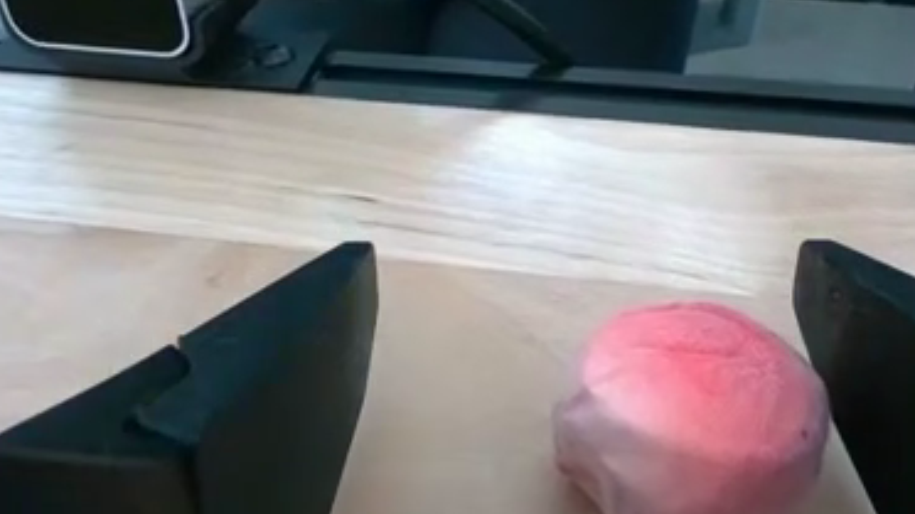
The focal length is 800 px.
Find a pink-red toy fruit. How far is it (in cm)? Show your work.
Position in the image: (689, 431)
Opposite edges: (578, 385), (805, 498)
Size in the image = sqrt((805 - 578)^2 + (498 - 385)^2) = 254 px
Actual size: about 2.6 cm
Distance = focal length * actual size / size in the image = 800 * 2.6 / 254 = 8.2 cm
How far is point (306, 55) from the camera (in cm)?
18.2
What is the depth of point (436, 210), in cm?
14.4
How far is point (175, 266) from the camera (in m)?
0.134
